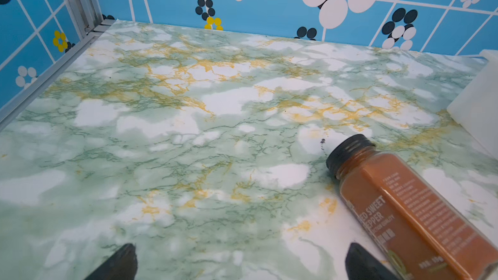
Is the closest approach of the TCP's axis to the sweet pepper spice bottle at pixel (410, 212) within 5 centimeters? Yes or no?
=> no
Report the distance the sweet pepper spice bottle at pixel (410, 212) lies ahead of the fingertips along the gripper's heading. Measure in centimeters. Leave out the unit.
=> 4.0
